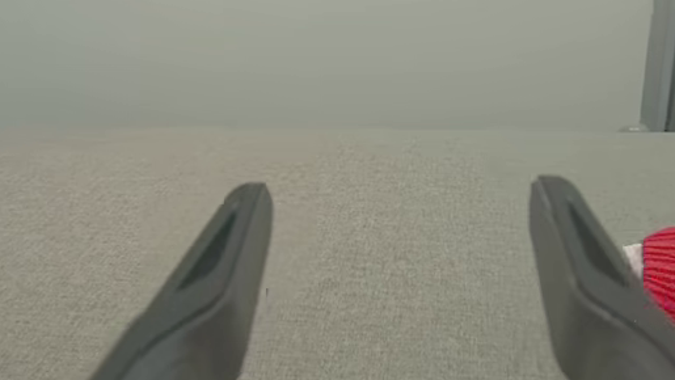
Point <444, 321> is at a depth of 30 centimeters.
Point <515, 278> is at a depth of 32 centimeters.
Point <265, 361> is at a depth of 29 centimeters.
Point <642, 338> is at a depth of 8 centimeters.
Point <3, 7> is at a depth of 88 centimeters.
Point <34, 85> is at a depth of 92 centimeters.
